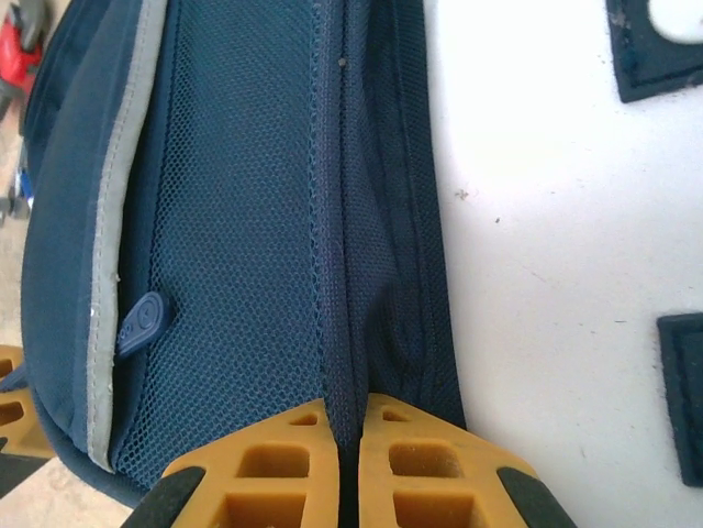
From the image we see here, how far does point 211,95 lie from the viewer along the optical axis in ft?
0.427

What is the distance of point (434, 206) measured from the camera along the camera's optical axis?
0.111 m

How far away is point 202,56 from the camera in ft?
0.438

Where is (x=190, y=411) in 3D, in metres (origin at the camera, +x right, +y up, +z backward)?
(-0.042, -0.040, -0.115)

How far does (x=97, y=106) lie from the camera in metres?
0.149

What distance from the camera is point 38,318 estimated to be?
0.507 ft

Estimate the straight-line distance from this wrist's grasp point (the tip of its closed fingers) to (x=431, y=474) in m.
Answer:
0.025

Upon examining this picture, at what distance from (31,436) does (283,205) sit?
0.158m

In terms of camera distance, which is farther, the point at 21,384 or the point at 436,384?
the point at 21,384

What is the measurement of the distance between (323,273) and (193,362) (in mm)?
52

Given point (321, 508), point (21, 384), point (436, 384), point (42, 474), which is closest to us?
point (321, 508)

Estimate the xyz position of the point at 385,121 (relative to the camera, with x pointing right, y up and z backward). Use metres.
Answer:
(0.009, 0.036, -0.113)

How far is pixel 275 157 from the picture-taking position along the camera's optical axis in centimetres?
11.7

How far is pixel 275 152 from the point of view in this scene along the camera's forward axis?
0.117 meters

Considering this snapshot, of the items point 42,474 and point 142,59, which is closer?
point 142,59

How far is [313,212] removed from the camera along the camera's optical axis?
3.65 inches

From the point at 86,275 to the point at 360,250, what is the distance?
9.2cm

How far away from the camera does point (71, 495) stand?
0.377 m

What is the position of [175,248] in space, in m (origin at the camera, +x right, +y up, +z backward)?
(-0.051, 0.004, -0.126)

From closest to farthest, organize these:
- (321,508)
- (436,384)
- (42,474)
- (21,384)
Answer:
1. (321,508)
2. (436,384)
3. (21,384)
4. (42,474)

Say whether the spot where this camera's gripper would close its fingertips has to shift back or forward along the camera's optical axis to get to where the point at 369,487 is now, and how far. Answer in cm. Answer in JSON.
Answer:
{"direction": "back", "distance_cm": 3.5}

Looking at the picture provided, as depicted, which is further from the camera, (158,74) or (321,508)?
(158,74)

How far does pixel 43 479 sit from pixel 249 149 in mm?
458

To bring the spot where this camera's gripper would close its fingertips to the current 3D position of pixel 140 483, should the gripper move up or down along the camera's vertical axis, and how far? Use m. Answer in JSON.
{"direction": "down", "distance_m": 0.027}

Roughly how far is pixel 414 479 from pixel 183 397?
0.254 feet

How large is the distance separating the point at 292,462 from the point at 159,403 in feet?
0.209

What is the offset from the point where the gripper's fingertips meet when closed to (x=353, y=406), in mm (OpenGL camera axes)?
(0, 7, 13)
